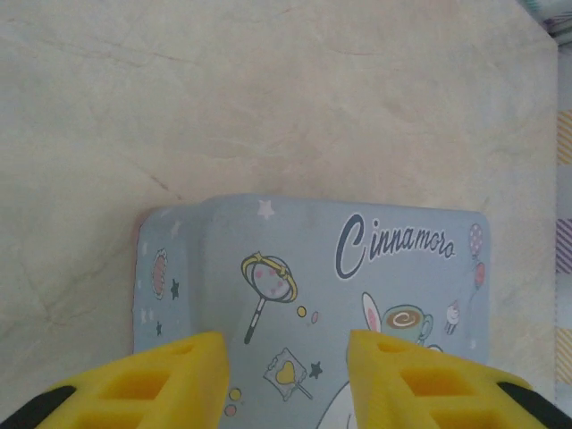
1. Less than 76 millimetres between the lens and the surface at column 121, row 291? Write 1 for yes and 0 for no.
0
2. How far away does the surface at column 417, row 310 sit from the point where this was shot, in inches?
around 5.8 inches
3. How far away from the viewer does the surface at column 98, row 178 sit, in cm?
around 14.3 centimetres
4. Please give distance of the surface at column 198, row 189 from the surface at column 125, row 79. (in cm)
around 5.7 centimetres
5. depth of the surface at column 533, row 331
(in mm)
around 459 millimetres
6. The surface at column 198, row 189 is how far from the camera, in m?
around 0.170 metres
